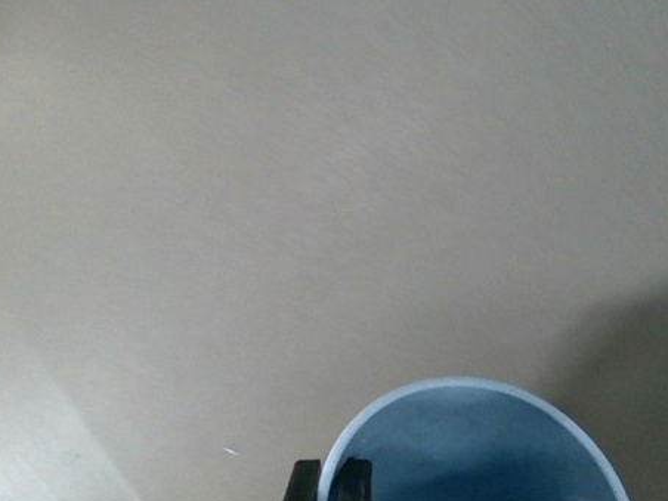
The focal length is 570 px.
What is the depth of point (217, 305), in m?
0.313
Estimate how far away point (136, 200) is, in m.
0.316
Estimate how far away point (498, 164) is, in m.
0.209
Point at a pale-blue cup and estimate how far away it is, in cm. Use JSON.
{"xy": [472, 454], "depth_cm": 18.0}
